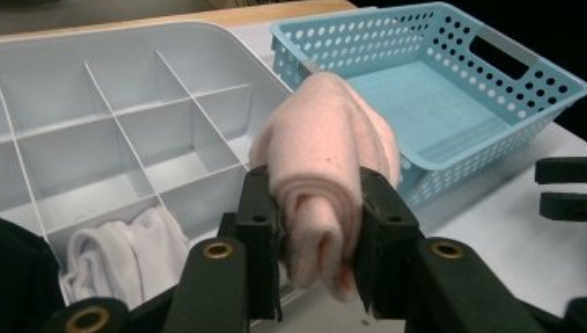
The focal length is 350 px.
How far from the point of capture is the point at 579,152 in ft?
1.509

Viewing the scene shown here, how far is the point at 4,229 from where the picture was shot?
0.161m

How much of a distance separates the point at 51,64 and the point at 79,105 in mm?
41

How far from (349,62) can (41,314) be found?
0.395 metres

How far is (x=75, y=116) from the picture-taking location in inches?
11.95

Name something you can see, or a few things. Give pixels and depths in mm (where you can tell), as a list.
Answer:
- white divided tray (95, 69): 291 mm
- rolled pink cloth (330, 160)
- light blue basket (550, 85)
- white cloth (126, 248): 178 mm

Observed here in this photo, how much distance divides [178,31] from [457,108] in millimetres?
349

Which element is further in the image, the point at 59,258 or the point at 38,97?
the point at 38,97

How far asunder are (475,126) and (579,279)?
0.645 feet

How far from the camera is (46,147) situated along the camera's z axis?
0.228m

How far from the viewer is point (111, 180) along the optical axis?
0.894ft

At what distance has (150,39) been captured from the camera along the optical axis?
0.307 meters

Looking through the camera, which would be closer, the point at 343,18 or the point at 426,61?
the point at 343,18

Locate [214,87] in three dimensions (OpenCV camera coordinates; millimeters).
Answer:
(-80, -80, 356)

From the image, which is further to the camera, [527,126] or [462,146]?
[462,146]

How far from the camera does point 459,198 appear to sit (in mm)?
353

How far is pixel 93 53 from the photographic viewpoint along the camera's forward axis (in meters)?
0.283

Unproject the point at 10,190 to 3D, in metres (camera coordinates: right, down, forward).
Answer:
(-0.194, 0.016, 0.230)
